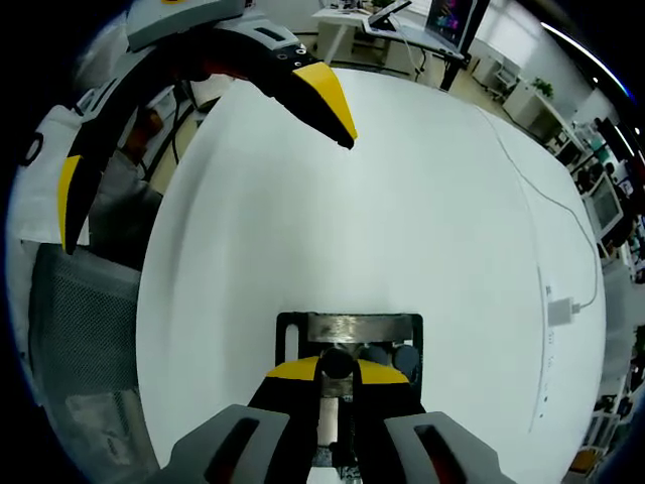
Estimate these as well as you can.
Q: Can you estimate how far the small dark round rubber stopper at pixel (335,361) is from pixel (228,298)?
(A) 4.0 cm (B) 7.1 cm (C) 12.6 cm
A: (C)
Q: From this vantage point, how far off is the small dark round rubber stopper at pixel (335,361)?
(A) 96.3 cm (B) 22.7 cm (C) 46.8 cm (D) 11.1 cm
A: (D)
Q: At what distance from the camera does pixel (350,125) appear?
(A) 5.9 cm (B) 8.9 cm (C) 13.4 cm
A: (B)
